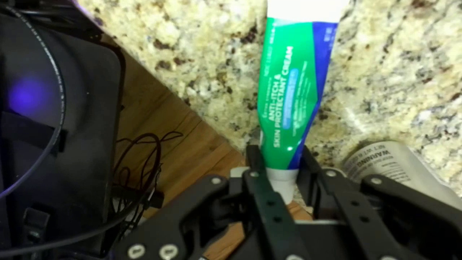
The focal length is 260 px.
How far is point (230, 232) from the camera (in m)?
1.398
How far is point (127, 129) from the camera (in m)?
1.162
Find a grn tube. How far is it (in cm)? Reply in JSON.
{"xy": [302, 22], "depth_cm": 12.3}
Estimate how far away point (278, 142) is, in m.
0.149
